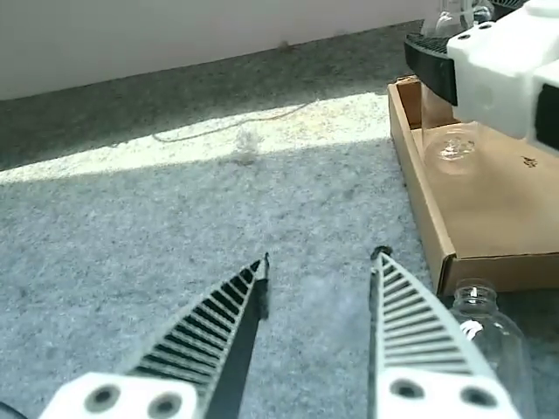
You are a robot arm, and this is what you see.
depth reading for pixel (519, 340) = 195 mm
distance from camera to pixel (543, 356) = 191 mm
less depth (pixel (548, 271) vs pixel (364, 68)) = pixel (548, 271)
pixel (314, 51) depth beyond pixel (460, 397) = 341 mm
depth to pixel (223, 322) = 103 mm
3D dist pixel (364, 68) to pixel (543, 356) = 280 mm
